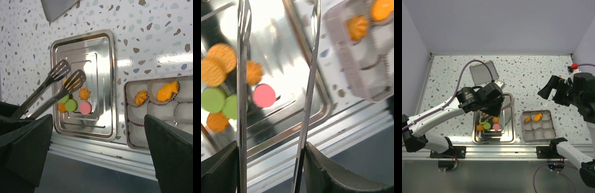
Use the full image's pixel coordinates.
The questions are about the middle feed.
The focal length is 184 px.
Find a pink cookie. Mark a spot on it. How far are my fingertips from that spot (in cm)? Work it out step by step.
Where the fingertips would meet: at (271, 144), depth ~ 14.8 cm
Pink cookie: at (264, 95), depth ~ 33.6 cm
Ahead = object depth - fingertip depth = 33.6 - 14.8 = 18.8 cm
Right of the fingertips ~ -2.3 cm
Down from the fingertips ~ -5.9 cm
Total distance = sqrt(ahead**2 + right**2 + down**2) = sqrt(18.8**2 + (-2.3)**2 + (-5.9)**2) = 19.8 cm
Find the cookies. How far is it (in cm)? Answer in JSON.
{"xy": [210, 71], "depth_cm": 29.3}
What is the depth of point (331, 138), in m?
0.40
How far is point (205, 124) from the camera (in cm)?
33.8
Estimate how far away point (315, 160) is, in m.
0.10
